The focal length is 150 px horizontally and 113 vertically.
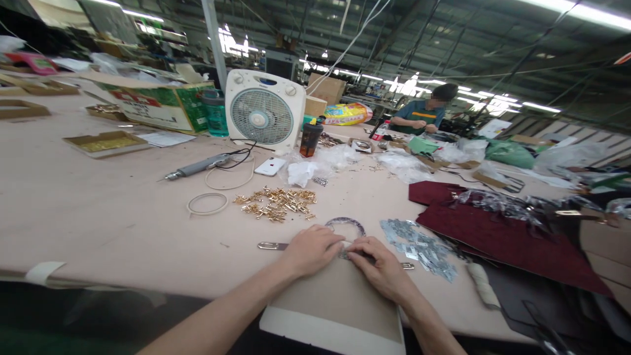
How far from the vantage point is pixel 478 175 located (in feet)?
3.242

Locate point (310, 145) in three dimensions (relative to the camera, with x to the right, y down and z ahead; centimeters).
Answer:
(-4.0, -18.9, 69.0)

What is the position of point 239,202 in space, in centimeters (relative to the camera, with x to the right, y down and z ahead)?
(-22.0, 9.4, 42.8)

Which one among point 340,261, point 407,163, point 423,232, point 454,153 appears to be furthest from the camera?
point 454,153

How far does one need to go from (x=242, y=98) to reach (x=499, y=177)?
1.491 m

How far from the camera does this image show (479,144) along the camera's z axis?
1.312 meters

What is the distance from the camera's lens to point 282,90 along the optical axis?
547mm

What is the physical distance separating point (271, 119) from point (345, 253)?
65.0 centimetres

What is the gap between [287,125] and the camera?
637 millimetres

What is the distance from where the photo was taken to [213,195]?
427 millimetres

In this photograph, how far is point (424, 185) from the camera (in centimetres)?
71.5

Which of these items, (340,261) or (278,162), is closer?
(340,261)

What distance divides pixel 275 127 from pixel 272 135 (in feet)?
0.149

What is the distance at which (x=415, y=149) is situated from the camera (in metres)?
1.018

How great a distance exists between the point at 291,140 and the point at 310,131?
10.2 centimetres

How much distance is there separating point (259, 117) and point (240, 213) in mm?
484

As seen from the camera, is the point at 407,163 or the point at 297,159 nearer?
the point at 297,159

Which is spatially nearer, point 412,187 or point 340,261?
point 340,261

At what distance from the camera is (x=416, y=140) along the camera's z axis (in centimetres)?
104.7

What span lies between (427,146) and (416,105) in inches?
43.61

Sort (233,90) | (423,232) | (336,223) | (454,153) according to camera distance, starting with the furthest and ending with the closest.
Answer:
1. (454,153)
2. (233,90)
3. (423,232)
4. (336,223)

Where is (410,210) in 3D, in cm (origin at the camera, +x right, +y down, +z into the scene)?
(33.6, 16.7, 56.3)

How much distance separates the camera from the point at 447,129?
5407mm
